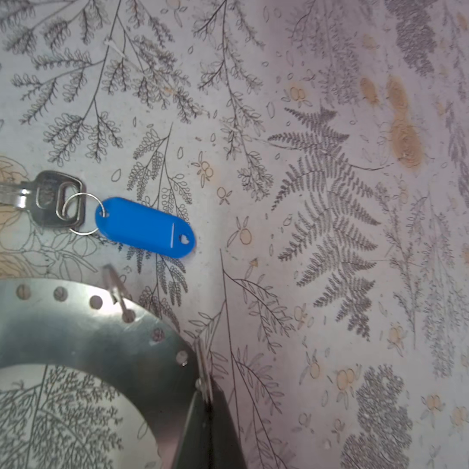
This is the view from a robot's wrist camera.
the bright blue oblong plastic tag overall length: 4.9 cm
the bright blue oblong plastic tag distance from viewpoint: 13.6 cm
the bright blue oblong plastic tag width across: 2.0 cm
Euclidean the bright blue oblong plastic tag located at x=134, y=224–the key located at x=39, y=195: 4.1 cm
